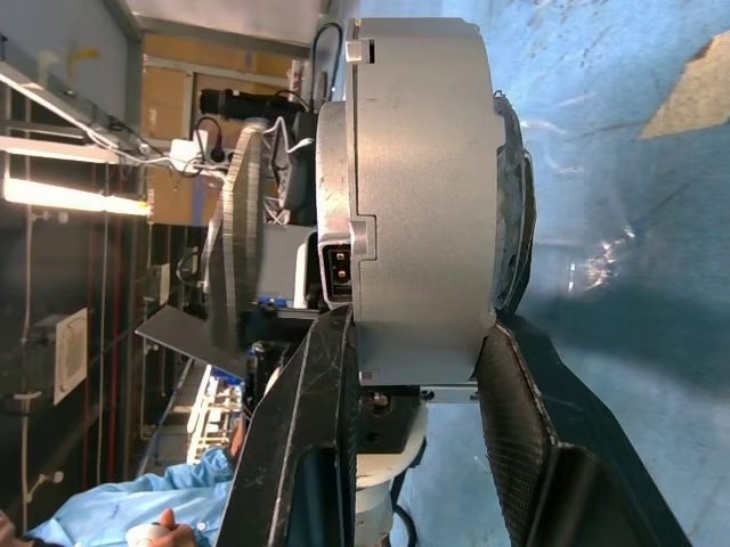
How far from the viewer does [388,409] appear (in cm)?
15.6

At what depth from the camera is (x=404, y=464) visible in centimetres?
17.4

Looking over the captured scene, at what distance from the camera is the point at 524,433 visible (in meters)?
0.067

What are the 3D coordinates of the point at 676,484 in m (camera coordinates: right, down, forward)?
(0.079, 0.052, 0.111)

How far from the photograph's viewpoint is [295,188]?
69.5 cm

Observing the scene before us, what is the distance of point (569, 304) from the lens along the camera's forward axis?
0.148 meters

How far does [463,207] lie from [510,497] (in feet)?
0.160

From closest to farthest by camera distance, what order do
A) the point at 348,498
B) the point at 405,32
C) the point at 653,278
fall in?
the point at 348,498 < the point at 405,32 < the point at 653,278

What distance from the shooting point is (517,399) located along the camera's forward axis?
70mm

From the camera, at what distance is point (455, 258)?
80mm

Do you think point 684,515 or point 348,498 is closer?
point 348,498

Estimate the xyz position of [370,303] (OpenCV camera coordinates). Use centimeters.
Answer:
(0.2, 0.5, 8.4)

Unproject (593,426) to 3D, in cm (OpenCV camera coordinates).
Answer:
(3.3, 2.1, 6.3)

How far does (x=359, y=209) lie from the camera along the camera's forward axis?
0.261 feet

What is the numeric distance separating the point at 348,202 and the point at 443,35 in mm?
38

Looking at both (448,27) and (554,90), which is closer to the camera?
(448,27)

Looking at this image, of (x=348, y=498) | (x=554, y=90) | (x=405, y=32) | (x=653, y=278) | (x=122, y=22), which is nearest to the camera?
(x=348, y=498)

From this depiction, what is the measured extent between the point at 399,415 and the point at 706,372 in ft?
0.295

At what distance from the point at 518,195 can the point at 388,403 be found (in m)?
0.091

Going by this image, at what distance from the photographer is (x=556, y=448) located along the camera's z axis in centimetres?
5.9

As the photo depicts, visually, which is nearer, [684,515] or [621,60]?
[684,515]

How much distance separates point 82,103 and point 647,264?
849 millimetres

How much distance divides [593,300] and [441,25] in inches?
3.68
